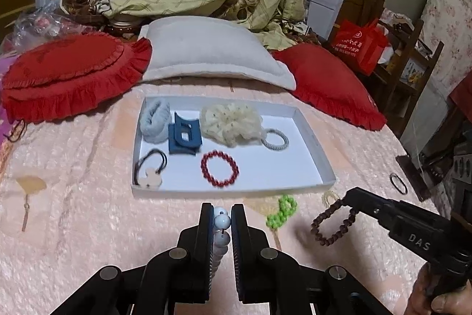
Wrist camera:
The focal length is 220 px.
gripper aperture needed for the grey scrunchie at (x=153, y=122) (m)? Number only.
0.052

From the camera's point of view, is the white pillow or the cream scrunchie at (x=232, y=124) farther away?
white pillow

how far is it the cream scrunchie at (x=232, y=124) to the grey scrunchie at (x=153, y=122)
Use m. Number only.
0.132

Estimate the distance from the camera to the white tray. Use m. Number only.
0.425

